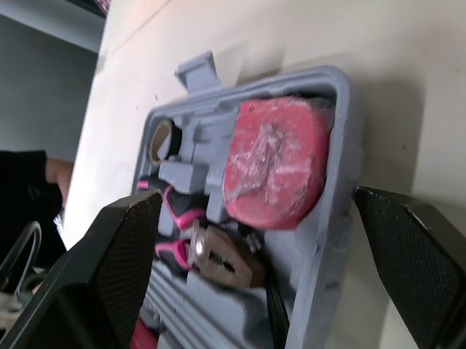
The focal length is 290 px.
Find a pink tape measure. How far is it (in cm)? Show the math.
Pixel: (272, 160)
Edge pixels: (267, 229), (284, 98)
Size in pixels = sqrt((284 - 267)^2 + (229 - 98)^2) = 132 px
Physical size ≈ 5.4 cm
Depth = focal length * physical size / size in pixels = 290 * 5.4 / 132 = 11.9 cm
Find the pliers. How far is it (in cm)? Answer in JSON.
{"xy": [218, 266], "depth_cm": 14.0}
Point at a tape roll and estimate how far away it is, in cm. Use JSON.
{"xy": [161, 139], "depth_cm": 23.5}
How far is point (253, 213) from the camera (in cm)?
12.0
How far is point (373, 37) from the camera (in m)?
0.109
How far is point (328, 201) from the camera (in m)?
0.091
